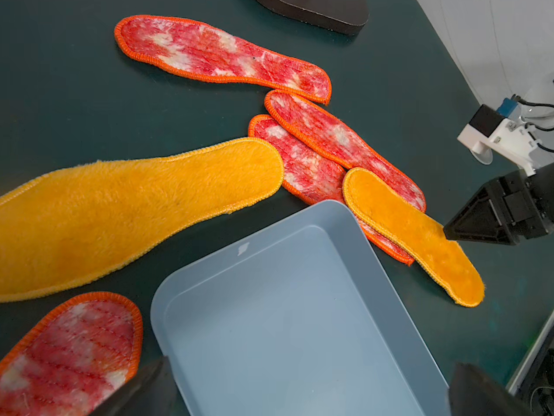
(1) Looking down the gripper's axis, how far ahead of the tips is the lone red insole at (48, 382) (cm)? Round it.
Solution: 5 centimeters
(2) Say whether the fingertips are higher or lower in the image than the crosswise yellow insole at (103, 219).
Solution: lower
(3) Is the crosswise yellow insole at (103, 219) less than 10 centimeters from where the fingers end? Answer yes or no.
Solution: no
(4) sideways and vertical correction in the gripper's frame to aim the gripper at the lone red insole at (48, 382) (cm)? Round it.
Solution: left 15 centimeters and down 7 centimeters
